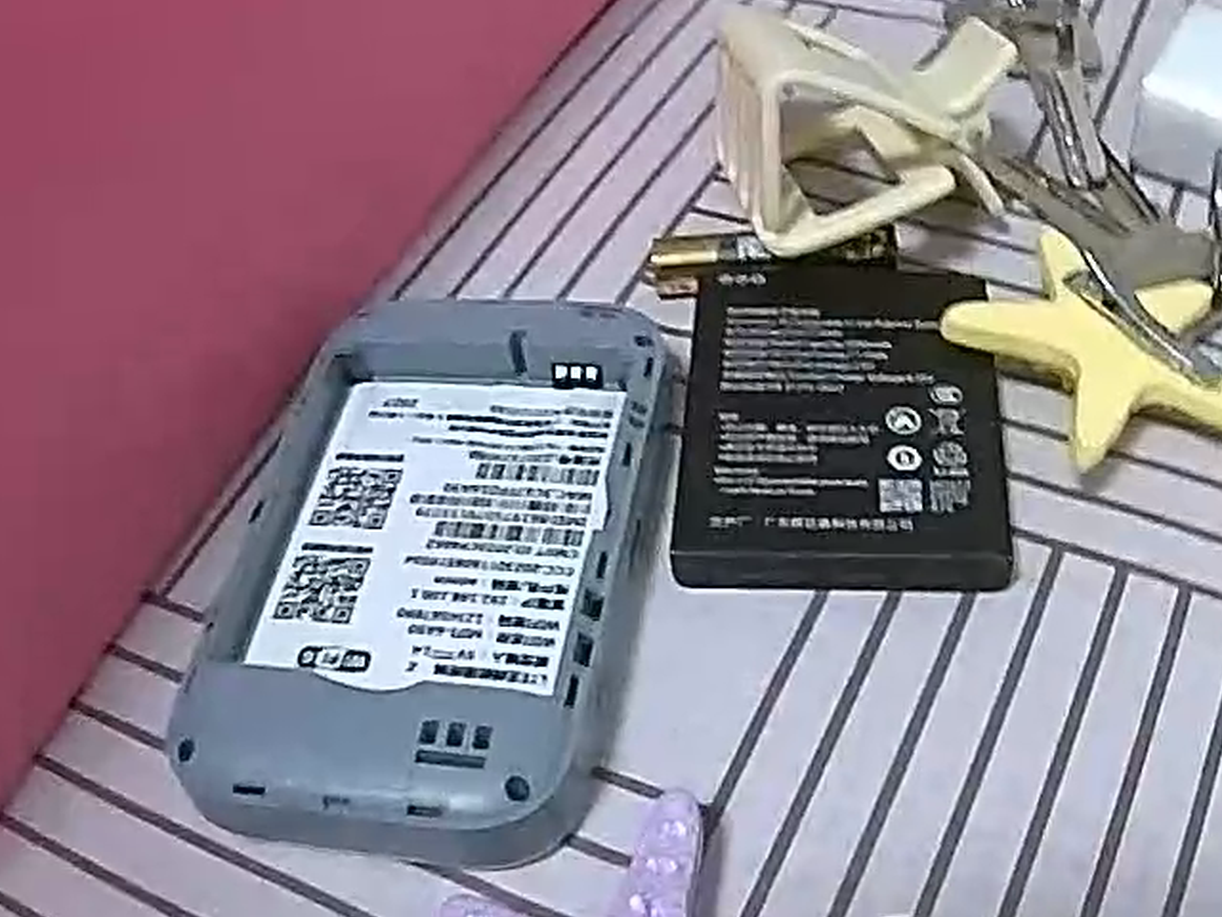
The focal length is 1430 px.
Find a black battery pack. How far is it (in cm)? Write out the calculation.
Position in the image: (842, 436)
Opposite edges: (685, 422), (1004, 429)
Span in the image = √((1004 − 685)² + (429 − 422)²) = 319 px
Real span ≈ 5.0 cm
Distance from the camera = focal length × real span / span in the image = 1430 × 5.0 / 319 = 22.4 cm
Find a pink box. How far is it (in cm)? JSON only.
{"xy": [41, 274], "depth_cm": 18.4}
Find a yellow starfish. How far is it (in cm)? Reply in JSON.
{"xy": [1119, 369], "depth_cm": 21.6}
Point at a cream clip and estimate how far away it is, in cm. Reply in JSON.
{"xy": [833, 140], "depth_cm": 24.5}
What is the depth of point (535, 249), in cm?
26.3
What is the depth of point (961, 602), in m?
0.207
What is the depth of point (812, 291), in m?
0.239
